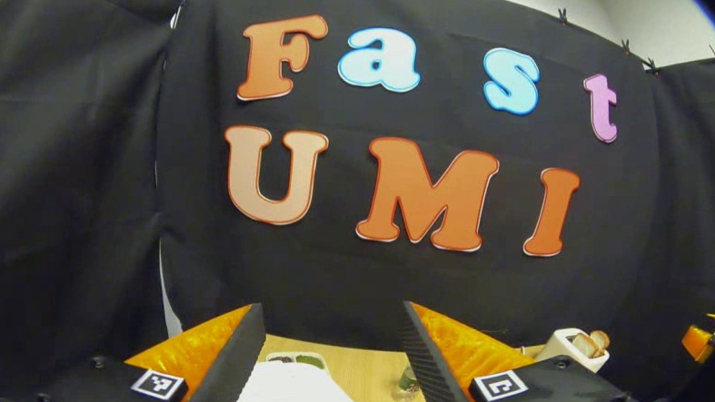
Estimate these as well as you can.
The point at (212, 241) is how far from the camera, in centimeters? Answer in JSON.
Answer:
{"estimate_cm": 64.4}
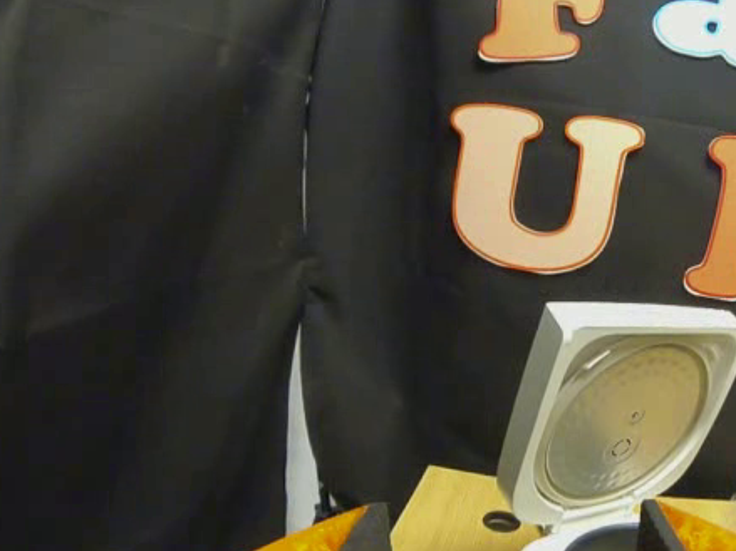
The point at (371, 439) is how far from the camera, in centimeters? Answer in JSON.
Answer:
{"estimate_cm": 105.5}
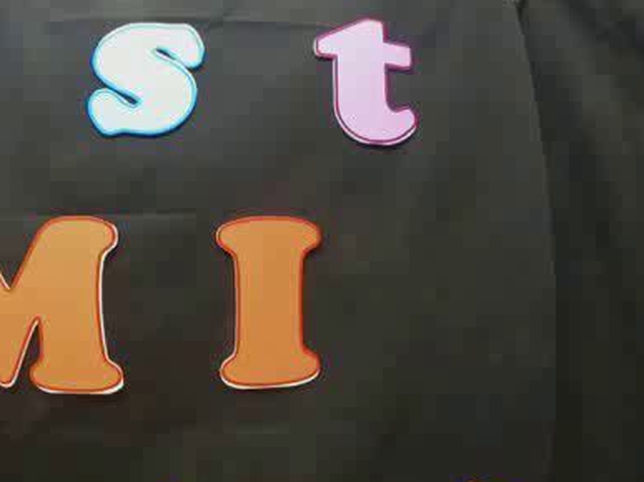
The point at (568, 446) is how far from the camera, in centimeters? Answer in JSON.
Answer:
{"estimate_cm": 85.8}
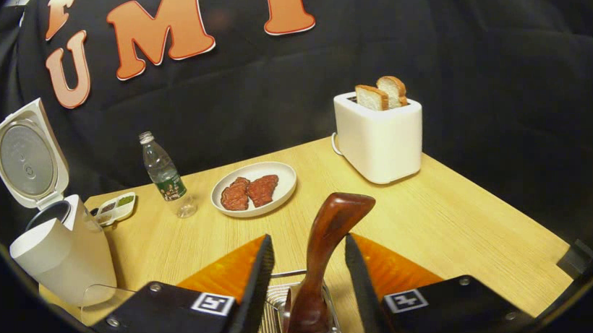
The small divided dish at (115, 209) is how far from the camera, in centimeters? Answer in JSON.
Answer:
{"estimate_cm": 53.9}
